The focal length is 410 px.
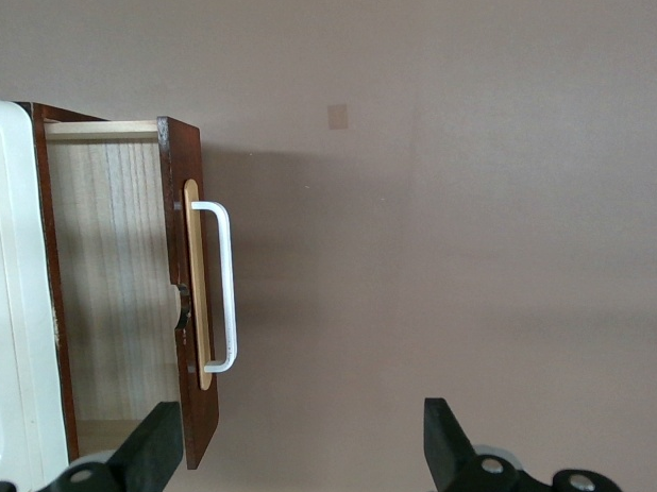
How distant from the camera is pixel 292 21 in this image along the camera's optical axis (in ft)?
1.616

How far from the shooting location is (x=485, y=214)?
519 millimetres

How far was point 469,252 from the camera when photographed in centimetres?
52.9

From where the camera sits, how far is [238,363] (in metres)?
0.572

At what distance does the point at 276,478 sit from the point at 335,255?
0.349 metres

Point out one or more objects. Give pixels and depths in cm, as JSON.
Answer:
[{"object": "white bar handle", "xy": [228, 286], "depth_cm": 40.0}]

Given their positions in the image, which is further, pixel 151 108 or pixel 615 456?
pixel 615 456

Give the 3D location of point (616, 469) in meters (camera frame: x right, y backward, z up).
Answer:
(0.405, -0.570, -0.315)

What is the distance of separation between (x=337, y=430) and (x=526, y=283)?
1.084ft

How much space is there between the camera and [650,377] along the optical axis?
0.545m

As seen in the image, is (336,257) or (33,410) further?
(336,257)

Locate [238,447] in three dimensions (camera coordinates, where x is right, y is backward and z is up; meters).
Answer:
(-0.131, -0.595, -0.296)

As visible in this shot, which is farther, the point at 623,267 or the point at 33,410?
the point at 623,267

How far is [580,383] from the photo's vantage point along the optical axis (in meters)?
0.551

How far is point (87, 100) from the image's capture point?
0.520 metres

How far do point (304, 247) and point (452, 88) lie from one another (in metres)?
0.265

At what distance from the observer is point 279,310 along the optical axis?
555mm

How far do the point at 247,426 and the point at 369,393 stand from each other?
18.4 cm
